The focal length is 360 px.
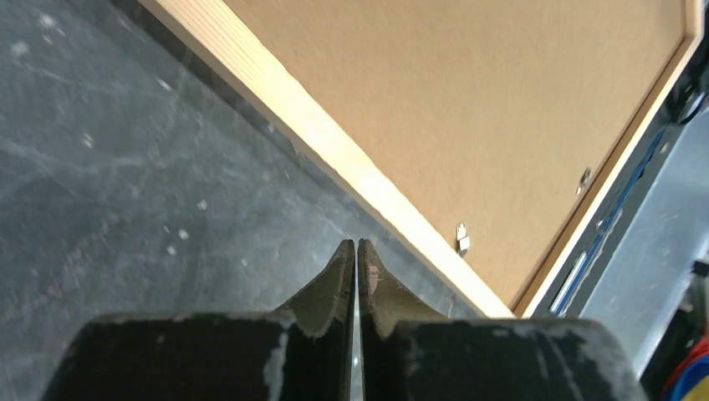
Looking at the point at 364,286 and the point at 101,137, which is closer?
the point at 364,286

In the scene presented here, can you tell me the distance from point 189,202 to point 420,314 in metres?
0.104

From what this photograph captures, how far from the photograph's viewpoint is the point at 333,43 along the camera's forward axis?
142 millimetres

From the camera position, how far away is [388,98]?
164mm

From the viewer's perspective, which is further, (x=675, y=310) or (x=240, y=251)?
(x=675, y=310)

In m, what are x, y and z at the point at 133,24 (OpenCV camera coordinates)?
(-0.072, -0.056, 0.114)

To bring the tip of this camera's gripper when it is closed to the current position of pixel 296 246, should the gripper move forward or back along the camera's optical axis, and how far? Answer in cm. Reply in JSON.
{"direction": "forward", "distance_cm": 2.2}

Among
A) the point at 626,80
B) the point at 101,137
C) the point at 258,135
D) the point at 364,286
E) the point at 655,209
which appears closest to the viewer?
the point at 364,286

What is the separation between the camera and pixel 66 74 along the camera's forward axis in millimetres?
108

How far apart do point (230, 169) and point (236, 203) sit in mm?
15

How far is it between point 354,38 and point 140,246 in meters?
0.116

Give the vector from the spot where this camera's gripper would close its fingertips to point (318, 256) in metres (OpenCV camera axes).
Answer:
(-0.019, 0.009, 0.032)

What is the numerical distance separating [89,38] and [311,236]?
11.1cm

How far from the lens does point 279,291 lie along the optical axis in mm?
173

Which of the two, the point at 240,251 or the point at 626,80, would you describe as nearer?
the point at 240,251

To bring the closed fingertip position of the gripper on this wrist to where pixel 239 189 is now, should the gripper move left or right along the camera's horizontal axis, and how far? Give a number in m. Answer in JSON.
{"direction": "left", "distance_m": 0.048}

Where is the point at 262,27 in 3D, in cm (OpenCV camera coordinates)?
(-3.4, -6.1, 12.6)

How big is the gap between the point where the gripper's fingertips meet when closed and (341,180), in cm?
2.9

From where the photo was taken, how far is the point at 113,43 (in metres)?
0.112

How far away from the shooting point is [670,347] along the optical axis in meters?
0.736

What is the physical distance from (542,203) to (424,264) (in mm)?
111

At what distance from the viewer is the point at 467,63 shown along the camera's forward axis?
0.186m

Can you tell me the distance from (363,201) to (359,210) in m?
0.021

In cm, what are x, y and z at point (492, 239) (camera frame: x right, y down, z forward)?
(9.0, 2.6, 24.6)

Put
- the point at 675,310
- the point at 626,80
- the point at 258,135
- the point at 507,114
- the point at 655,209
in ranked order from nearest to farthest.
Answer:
the point at 258,135
the point at 507,114
the point at 626,80
the point at 655,209
the point at 675,310

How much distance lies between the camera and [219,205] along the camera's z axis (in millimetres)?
146

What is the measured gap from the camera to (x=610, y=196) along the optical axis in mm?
361
